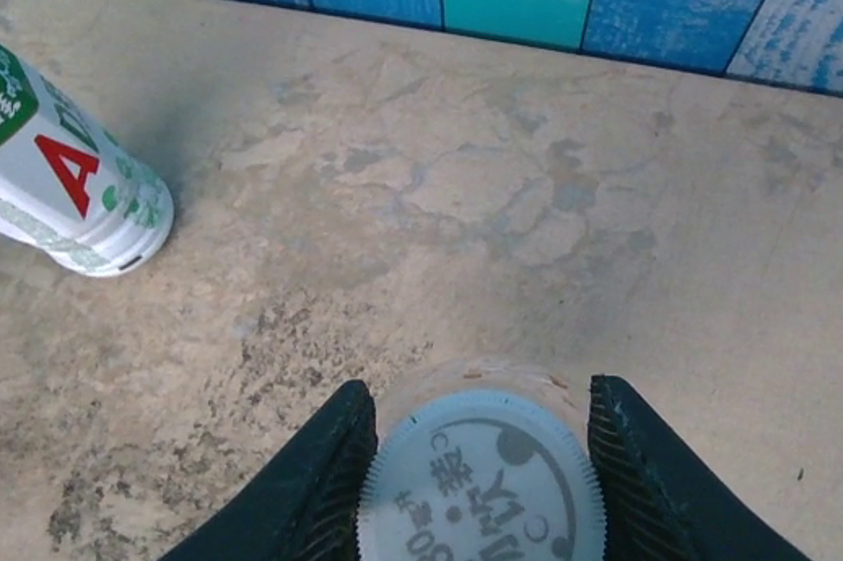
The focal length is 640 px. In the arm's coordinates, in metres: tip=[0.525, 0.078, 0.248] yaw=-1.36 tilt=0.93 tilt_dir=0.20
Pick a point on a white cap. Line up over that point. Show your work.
White cap: at (482, 490)
Where the gripper would land: (483, 411)
Gap right in the image ≈ 0.000 m
Gap up in the image ≈ -0.010 m
Image right, in the arm's axes = (cos(yaw), sin(yaw)) = (cos(-1.36), sin(-1.36)) = (0.209, -0.978)
Image up, in the arm's axes = (-sin(yaw), cos(yaw)) = (0.978, 0.209)
Move = gap right × image right + gap up × image up = 0.000 × (0.209, -0.978) + (-0.010) × (0.978, 0.209) = (-0.010, -0.002) m
Target = tip + move = (0.525, 0.078) + (-0.010, -0.002) = (0.515, 0.076) m
Length of the move = √((-0.010)² + (-0.002)²) = 0.010 m
Lined up already (within 0.02 m)? 0.010 < 0.02, so yes
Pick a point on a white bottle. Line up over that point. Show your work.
White bottle: at (41, 174)
Where the gripper would land: (483, 411)
Gap right in the image ≈ -0.185 m
Gap up in the image ≈ 0.110 m
Image right, in the arm's axes = (cos(yaw), sin(yaw)) = (cos(-1.36), sin(-1.36)) = (0.209, -0.978)
Image up, in the arm's axes = (-sin(yaw), cos(yaw)) = (0.978, 0.209)
Move = gap right × image right + gap up × image up = -0.185 × (0.209, -0.978) + 0.110 × (0.978, 0.209) = (0.069, 0.204) m
Target = tip + move = (0.525, 0.078) + (0.069, 0.204) = (0.594, 0.282) m
Length of the move = √(0.069² + 0.204²) = 0.215 m
Lined up already (within 0.02 m)? 0.215 ≥ 0.02, so no
